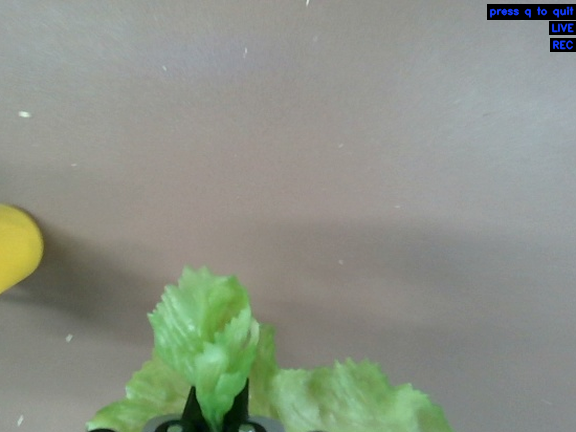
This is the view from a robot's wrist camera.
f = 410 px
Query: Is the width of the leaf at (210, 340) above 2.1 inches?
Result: no
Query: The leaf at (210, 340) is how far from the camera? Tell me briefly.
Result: 5.3 inches from the camera.
